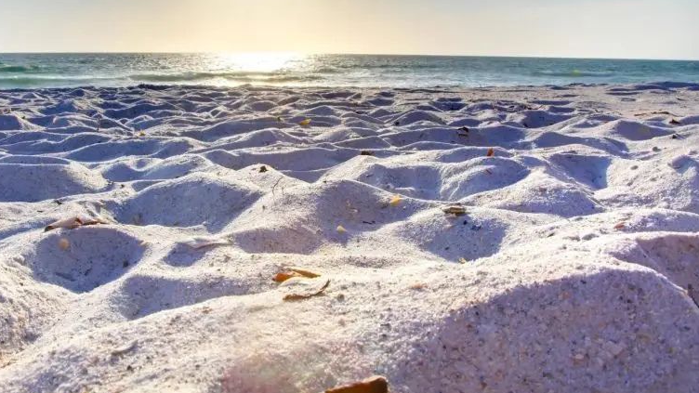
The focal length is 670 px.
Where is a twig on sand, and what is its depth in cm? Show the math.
Pixel: (72, 223)
Edges: (43, 229), (104, 221)
Span in the image = sqrt((104 - 43)**2 + (229 - 221)**2) = 62 px
Actual span ~ 8.7 cm
Distance from the camera = focal length * actual span / span in the image = 670 * 8.7 / 62 = 94.0 cm
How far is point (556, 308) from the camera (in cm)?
54.0
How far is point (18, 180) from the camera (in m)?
1.205
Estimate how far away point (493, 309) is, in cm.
54.8
